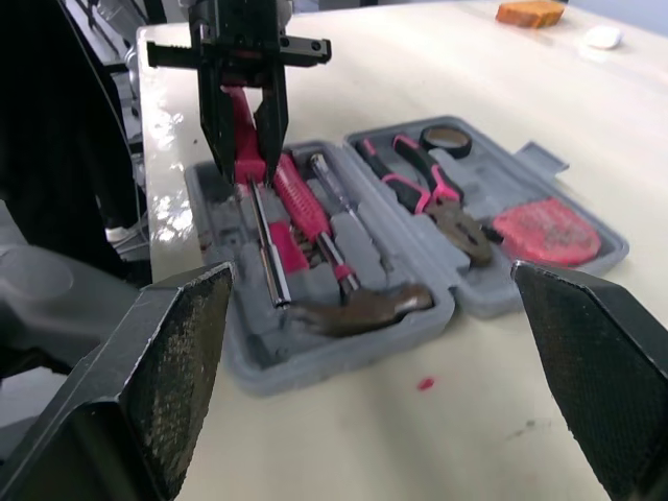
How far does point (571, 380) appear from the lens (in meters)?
0.078

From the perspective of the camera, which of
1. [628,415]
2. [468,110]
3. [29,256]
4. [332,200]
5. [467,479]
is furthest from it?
[468,110]

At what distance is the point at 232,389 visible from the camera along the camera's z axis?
19.9cm

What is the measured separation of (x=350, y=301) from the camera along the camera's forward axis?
22.0 cm

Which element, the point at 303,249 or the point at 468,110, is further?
the point at 468,110

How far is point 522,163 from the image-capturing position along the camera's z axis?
1.024 feet

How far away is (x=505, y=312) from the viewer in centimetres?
22.8

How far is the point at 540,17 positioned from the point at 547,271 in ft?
2.270

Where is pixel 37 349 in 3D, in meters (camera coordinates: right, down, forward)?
(-0.245, 0.082, 0.335)

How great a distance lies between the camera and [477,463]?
17.7 centimetres

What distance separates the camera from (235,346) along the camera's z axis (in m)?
0.201

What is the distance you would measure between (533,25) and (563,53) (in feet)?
0.341

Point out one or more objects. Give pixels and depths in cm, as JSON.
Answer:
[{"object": "pliers", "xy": [430, 193], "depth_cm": 28.6}]

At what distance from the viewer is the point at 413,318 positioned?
212mm

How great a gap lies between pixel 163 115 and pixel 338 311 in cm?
33.2

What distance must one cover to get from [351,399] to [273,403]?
0.121 ft

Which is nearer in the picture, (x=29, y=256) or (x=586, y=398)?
(x=586, y=398)

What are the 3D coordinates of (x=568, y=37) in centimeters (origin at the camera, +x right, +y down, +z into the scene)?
(35.5, -32.2, 61.6)
